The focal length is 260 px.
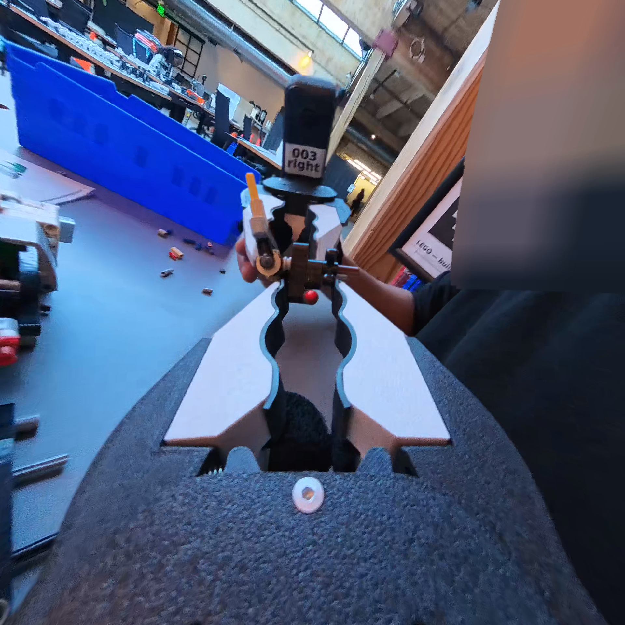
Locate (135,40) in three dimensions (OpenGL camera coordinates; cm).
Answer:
(-224.0, 344.0, -332.0)

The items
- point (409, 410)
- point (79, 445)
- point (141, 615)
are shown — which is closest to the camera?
point (141, 615)

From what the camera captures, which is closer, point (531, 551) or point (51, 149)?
point (531, 551)

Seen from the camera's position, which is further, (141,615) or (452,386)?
(452,386)

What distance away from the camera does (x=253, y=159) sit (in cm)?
289.2

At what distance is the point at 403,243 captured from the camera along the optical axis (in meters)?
0.656

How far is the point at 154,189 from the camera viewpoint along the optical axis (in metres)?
0.367

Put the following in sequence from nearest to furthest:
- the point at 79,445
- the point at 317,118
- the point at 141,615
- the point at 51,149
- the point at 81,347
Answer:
the point at 141,615
the point at 79,445
the point at 81,347
the point at 317,118
the point at 51,149

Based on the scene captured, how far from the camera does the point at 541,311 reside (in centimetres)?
24.3

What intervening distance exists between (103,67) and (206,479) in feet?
11.273

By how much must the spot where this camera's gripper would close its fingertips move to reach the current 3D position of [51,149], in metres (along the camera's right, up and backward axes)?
(-0.333, 0.194, -0.182)

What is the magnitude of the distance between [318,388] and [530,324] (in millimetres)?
210

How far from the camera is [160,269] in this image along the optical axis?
0.934ft

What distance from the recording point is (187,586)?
0.129 ft

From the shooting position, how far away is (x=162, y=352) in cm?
20.4

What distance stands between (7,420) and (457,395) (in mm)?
191

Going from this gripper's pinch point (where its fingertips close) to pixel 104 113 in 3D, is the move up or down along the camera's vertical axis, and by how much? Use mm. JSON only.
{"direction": "up", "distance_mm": 223}

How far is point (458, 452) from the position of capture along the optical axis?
0.061 meters

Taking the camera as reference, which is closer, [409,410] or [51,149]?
[409,410]

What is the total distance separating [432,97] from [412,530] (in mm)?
5875

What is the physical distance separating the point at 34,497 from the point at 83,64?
4006mm

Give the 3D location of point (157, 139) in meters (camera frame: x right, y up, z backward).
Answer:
(-0.196, 0.218, -0.331)

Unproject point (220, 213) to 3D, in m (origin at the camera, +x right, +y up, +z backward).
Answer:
(-0.136, 0.147, -0.389)

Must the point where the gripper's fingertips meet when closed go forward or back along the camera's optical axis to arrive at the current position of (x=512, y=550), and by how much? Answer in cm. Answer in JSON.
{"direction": "back", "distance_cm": 10.8}

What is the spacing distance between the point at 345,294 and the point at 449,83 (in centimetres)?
93.7

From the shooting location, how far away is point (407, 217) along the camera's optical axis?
0.779 m

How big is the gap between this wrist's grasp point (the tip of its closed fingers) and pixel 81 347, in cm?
15.9
